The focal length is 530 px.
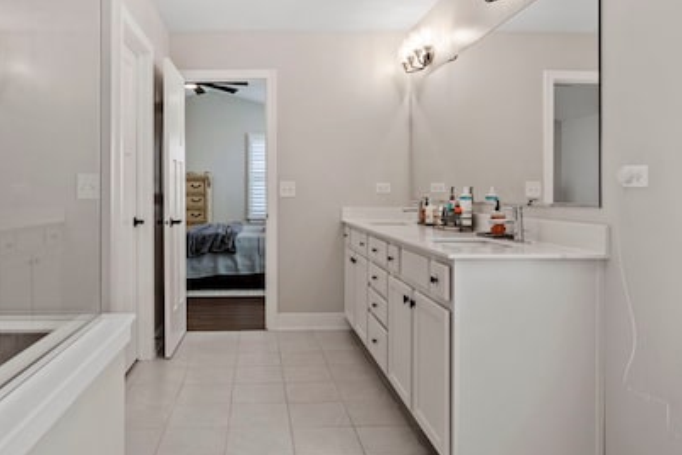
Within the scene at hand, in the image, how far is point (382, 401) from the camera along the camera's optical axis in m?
2.95

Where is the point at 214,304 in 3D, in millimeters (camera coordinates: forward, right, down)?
(5194, -1271, 763)

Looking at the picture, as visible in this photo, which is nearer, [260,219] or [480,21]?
[480,21]

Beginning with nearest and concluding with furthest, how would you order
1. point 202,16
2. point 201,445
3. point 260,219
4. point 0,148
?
1. point 0,148
2. point 201,445
3. point 202,16
4. point 260,219

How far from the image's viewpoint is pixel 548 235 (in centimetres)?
244

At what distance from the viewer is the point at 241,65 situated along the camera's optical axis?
4221mm

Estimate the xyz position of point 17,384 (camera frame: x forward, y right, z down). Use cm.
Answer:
(99, -64, 31)

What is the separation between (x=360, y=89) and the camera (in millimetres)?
4370

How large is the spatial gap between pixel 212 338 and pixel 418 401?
2126 mm

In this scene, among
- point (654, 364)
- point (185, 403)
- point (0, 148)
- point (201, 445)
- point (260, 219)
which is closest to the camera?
point (0, 148)

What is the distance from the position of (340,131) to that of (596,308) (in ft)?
8.80

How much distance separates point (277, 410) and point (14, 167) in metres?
1.78

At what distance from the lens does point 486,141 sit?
312 cm

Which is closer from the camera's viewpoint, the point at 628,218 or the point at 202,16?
the point at 628,218

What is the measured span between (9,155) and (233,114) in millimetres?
6678

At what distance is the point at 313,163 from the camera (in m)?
4.34

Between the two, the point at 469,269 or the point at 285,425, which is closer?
the point at 469,269

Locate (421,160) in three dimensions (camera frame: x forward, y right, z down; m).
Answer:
(4.17, 0.60, -0.52)

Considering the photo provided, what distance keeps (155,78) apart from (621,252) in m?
3.08

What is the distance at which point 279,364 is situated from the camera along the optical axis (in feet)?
11.5

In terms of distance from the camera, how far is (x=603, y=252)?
2.06 meters

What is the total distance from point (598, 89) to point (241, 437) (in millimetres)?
2061

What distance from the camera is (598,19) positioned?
209 cm
